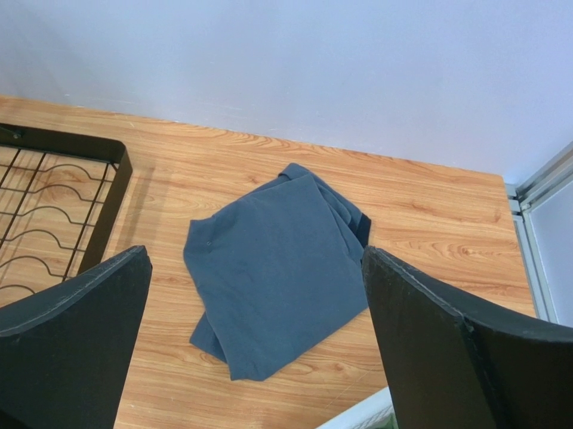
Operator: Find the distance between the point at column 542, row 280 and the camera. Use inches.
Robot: The depth is 23.9 in.
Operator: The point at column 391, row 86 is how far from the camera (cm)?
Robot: 52.1 cm from the camera.
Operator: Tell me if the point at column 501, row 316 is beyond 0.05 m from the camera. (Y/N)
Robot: Y
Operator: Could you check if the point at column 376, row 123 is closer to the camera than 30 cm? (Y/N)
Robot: N
